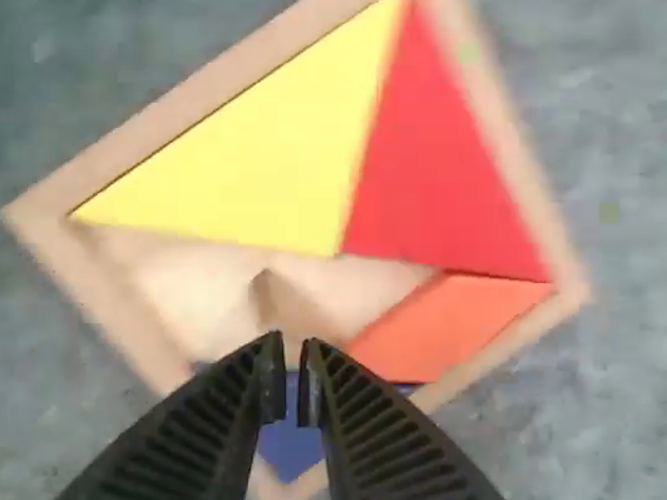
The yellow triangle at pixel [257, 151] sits 15.1 cm from the camera.
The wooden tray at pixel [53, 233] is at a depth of 14.6 cm.
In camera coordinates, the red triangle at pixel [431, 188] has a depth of 16.8 cm.
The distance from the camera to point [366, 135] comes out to 15.9 cm.
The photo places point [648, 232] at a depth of 20.5 cm.
